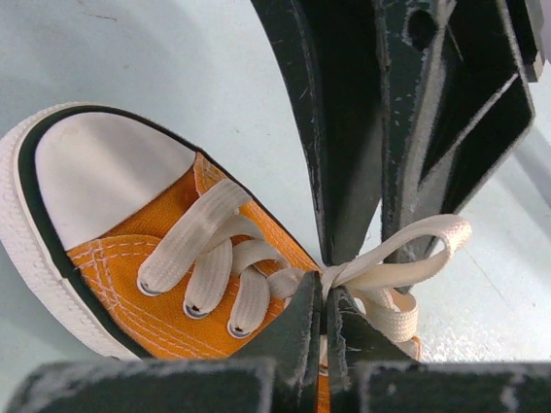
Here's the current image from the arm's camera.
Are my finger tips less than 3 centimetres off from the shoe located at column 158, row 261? No
